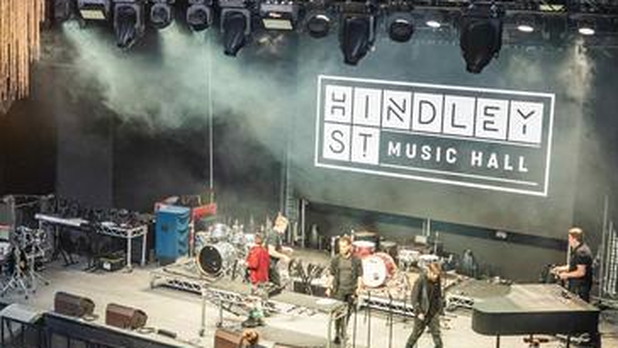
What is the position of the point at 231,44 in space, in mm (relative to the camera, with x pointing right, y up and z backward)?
(-1082, 1801, -15570)

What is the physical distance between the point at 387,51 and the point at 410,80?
23.5 inches

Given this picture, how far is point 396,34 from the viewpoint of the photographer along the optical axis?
1450 centimetres

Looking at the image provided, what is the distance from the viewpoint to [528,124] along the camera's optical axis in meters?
16.8

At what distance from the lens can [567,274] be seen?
1510cm

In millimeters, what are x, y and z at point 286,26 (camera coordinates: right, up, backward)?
(-311, 1979, -14999)

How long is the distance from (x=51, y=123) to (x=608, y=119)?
9985 mm

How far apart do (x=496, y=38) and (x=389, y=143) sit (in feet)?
14.4

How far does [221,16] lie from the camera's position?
51.1 feet

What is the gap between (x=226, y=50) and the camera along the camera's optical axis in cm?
1572

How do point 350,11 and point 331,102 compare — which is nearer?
point 350,11

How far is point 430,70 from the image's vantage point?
57.5 ft

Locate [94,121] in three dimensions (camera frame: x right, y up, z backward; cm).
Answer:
(-390, 96, -2005)

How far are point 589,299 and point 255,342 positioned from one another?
20.2ft

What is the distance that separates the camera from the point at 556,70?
647 inches

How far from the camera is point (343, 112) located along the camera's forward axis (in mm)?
18363

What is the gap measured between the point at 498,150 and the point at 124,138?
22.6 feet

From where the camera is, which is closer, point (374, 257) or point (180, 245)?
point (374, 257)

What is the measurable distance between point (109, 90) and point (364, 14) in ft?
22.0

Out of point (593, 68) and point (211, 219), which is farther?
point (211, 219)

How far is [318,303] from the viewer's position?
14102 mm
